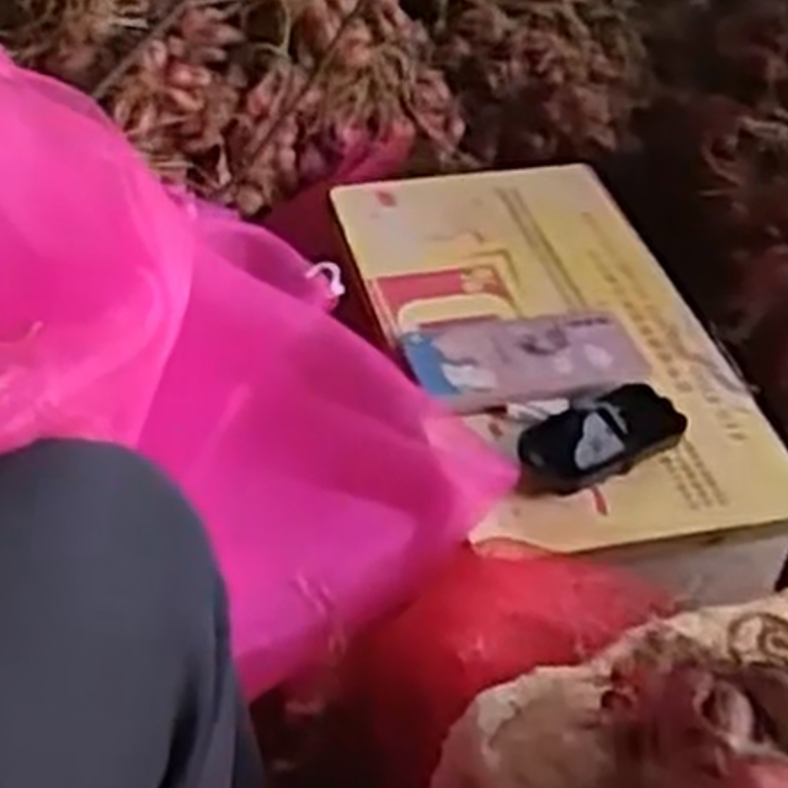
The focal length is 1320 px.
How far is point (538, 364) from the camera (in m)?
0.920
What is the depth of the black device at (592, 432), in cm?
85.7
